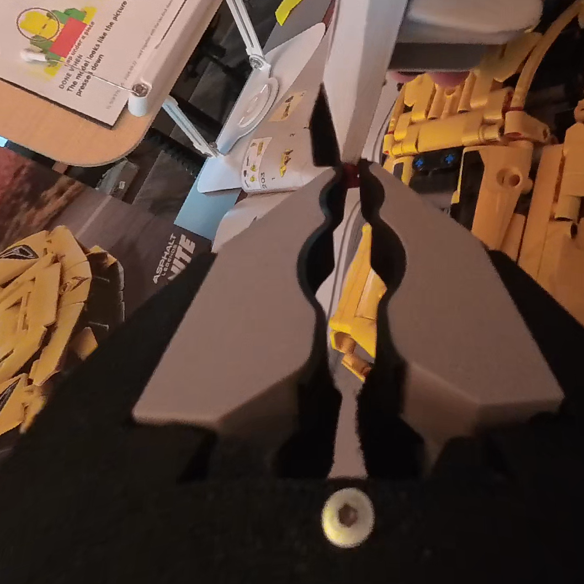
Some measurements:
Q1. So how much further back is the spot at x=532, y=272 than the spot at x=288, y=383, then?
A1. Close to 6.6 centimeters.

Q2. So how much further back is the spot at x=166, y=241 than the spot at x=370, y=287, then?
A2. Close to 25.1 centimeters.

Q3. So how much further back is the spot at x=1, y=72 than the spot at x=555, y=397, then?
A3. Close to 30.0 centimeters.

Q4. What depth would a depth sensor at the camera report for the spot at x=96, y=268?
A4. 41.5 centimeters from the camera.

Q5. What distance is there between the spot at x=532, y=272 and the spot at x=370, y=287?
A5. Around 7.3 centimeters.

